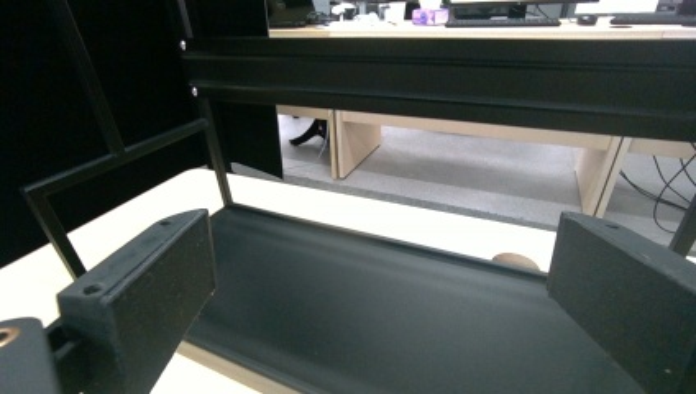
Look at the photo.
Give me the range from the camera to the spot at (549, 91). (in m) Number only.
0.25
What depth does the camera see the spot at (314, 317) at? (in m) Number only.
0.29
Estimate depth: the spot at (493, 53). (in m) Number only.
0.25
